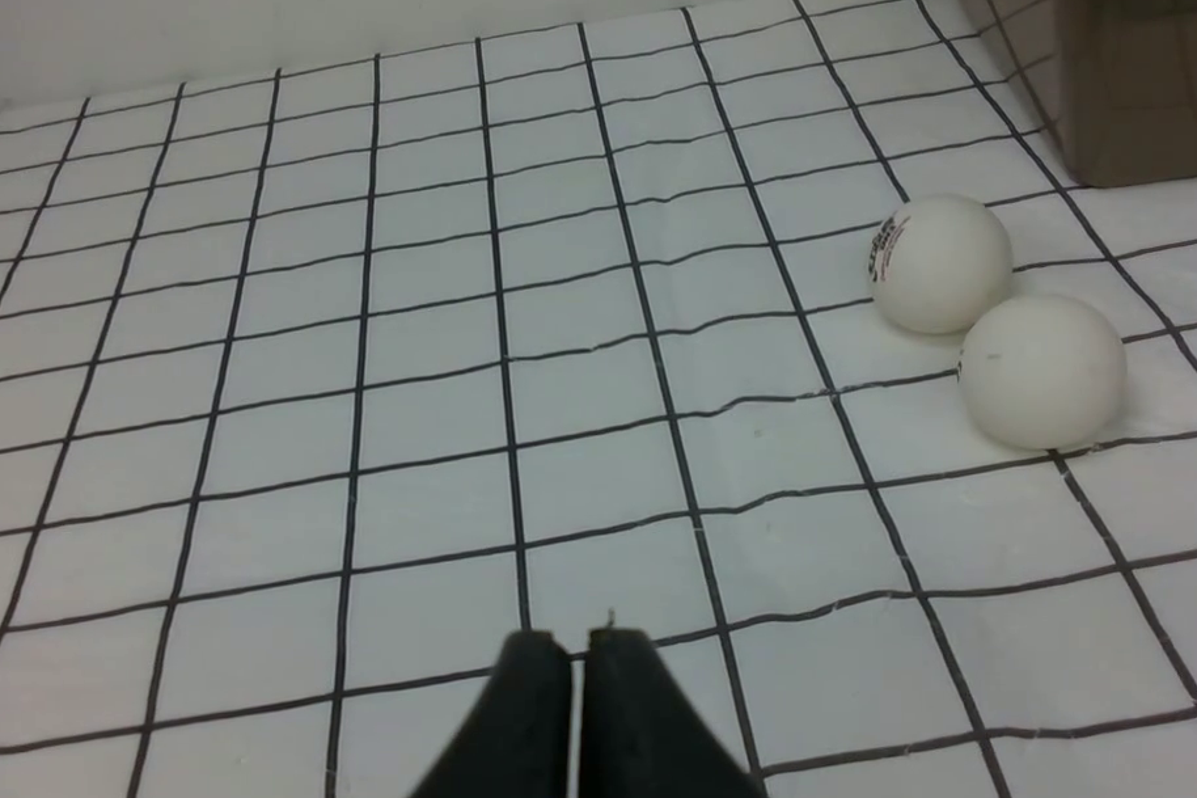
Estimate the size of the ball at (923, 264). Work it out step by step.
Real size ≈ 4.0 cm
Endpoints: (870, 264), (1011, 264)
Apparent size = 1011 − 870 = 141 px
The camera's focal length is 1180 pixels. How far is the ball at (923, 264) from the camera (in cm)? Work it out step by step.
Distance = focal length × real size / apparent size = 1180 × 4.0 / 141 = 33.5 cm
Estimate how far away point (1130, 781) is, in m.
0.255
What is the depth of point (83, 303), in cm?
44.7
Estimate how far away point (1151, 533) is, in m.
0.301
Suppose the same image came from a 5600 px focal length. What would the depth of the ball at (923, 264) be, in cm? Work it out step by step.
Distance = focal length × real size / apparent size = 5600 × 4.0 / 141 = 158.9 cm
